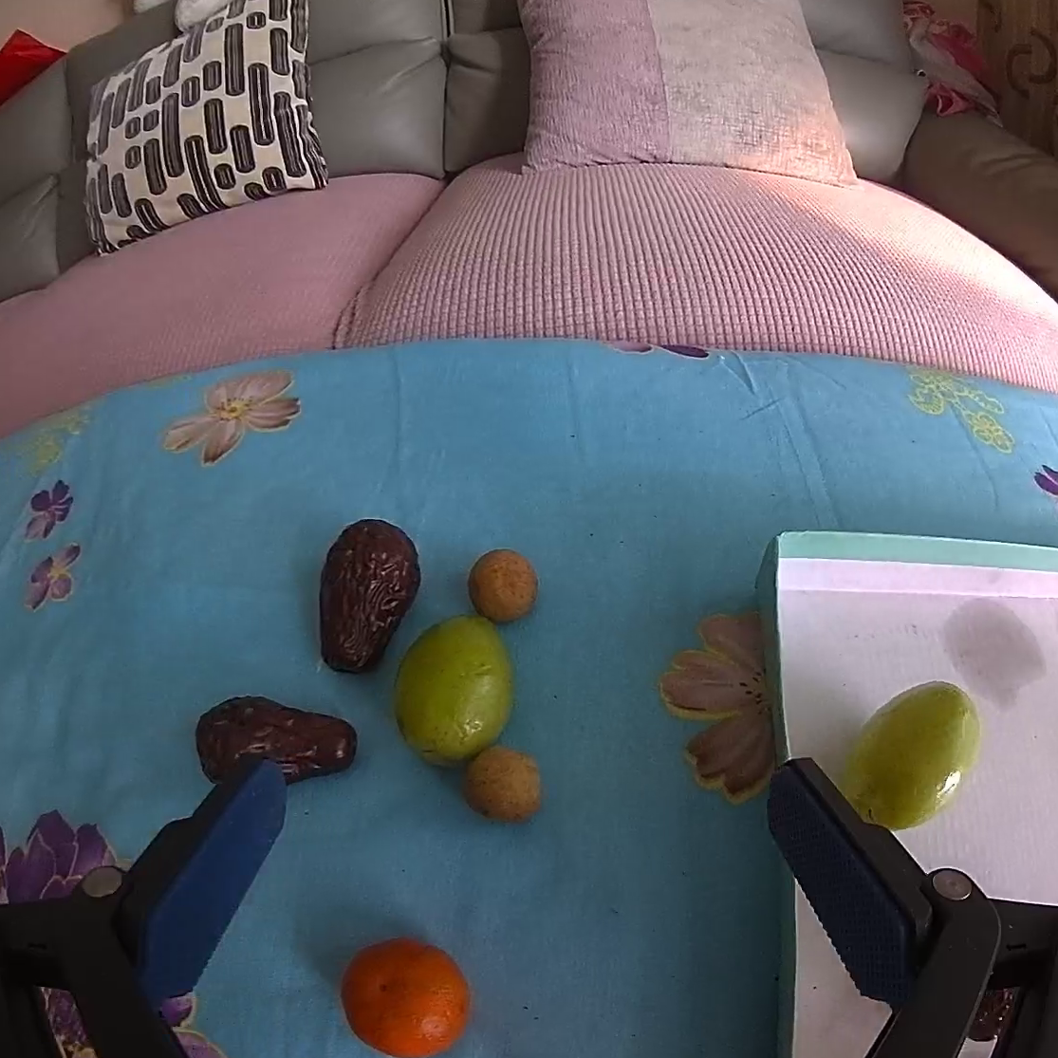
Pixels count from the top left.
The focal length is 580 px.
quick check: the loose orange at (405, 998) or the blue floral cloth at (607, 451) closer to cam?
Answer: The loose orange sits closer.
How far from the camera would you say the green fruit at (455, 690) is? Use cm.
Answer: That's 17.2 cm.
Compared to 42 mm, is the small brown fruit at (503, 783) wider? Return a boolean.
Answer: false
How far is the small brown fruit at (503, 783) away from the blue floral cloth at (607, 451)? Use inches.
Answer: Straight line: 6.3 in.
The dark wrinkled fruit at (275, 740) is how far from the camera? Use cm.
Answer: Somewhere near 17.3 cm.
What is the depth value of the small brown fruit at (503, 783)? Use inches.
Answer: 6.4 in from the camera.
